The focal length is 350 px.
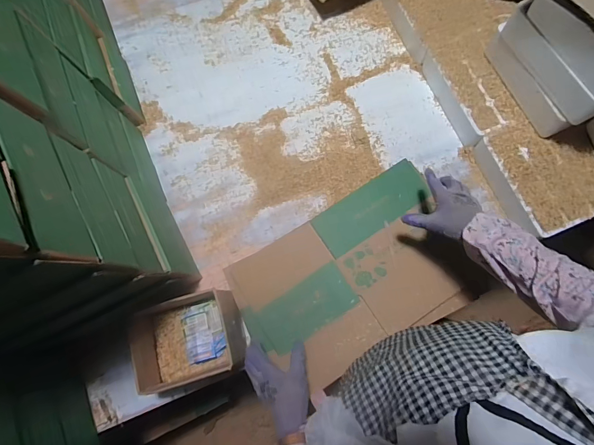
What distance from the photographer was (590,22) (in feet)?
1.619

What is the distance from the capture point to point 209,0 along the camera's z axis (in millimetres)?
929

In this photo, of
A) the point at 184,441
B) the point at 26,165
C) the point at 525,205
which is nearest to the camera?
the point at 26,165

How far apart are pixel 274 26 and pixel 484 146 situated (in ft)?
1.951

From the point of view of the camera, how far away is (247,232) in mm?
784

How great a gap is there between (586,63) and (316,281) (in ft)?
1.957

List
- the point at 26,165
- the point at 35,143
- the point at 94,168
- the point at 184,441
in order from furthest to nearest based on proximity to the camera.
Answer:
the point at 184,441 > the point at 94,168 > the point at 35,143 > the point at 26,165

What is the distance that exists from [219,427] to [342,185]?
1.131 metres

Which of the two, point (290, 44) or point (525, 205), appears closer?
point (525, 205)

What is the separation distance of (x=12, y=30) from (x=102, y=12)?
20.35 inches

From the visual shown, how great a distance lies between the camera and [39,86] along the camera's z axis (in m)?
0.489

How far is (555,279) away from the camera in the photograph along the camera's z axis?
0.406m

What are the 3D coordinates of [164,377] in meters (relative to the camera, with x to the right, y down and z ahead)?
(-0.242, 0.286, 0.673)

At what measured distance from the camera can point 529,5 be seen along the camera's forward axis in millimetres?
594

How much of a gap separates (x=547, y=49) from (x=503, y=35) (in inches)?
3.98

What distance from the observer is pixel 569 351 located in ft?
0.910

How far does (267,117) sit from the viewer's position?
0.839 meters

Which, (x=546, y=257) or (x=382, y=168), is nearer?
(x=546, y=257)

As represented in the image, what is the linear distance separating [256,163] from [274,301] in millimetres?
316

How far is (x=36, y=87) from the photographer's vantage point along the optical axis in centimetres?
47.8

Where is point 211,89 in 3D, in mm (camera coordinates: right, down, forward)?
(-203, -323, 874)

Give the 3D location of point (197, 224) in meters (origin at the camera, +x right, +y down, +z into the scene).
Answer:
(-0.216, 0.005, 0.794)

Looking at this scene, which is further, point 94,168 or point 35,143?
point 94,168
